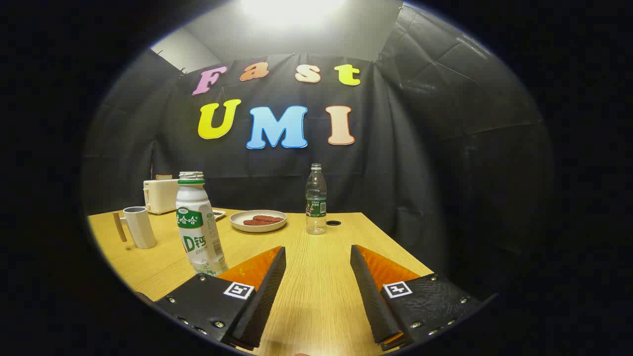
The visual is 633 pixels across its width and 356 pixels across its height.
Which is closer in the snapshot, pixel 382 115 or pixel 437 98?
pixel 437 98

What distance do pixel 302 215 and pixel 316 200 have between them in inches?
11.29

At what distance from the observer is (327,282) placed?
21.7 centimetres

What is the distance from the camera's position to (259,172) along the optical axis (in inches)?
35.52

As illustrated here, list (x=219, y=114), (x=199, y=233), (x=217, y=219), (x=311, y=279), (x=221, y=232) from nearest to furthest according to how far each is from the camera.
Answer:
1. (x=199, y=233)
2. (x=311, y=279)
3. (x=221, y=232)
4. (x=217, y=219)
5. (x=219, y=114)

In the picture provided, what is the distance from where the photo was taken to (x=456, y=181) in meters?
0.46

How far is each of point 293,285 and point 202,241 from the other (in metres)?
0.16

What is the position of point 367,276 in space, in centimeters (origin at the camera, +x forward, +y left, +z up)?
(9.0, -3.2, -7.2)

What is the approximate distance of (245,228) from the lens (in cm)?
43.4

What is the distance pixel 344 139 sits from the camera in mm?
951

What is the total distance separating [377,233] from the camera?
448 millimetres

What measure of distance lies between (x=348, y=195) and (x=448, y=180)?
22.72 inches

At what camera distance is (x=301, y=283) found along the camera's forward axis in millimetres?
214

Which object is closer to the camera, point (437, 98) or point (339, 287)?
point (339, 287)

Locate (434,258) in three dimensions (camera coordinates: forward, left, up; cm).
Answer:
(51.1, -51.0, -37.8)

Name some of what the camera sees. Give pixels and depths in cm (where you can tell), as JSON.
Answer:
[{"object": "clear water bottle", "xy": [315, 200]}, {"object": "toaster", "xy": [160, 195]}, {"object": "plate", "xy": [257, 221], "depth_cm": 51.7}, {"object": "counter", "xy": [321, 307]}, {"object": "small dark disc", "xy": [334, 223], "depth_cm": 58.1}, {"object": "cup", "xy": [139, 226]}]

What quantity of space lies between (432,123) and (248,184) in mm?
1029

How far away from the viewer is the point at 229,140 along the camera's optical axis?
89.1 cm
